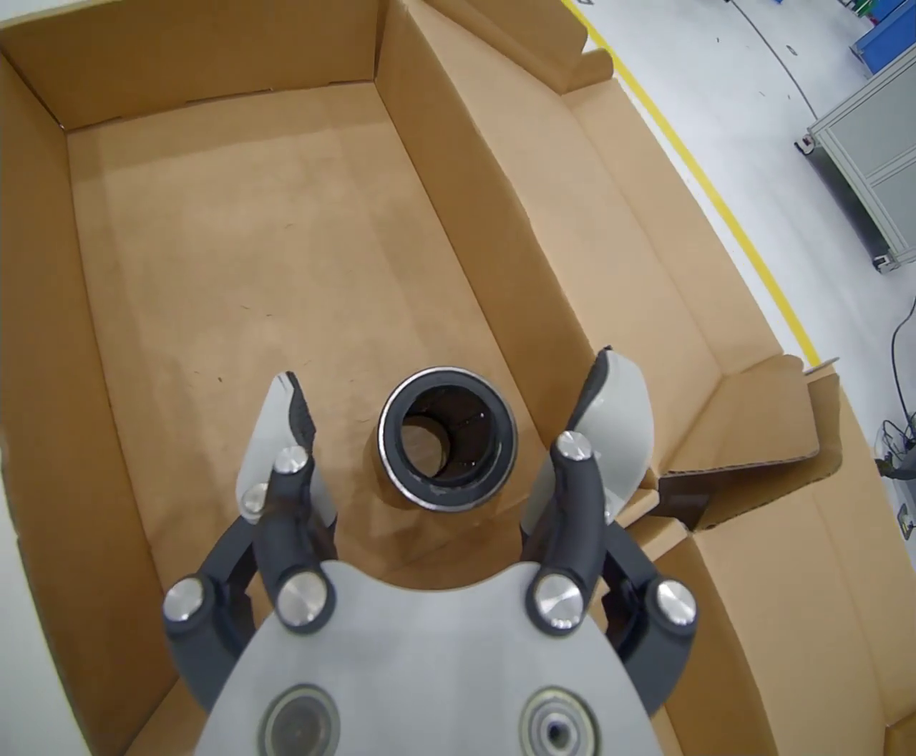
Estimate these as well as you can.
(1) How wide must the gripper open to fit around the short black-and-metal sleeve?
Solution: 5.2 centimetres
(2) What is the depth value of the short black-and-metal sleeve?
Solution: 11.7 centimetres
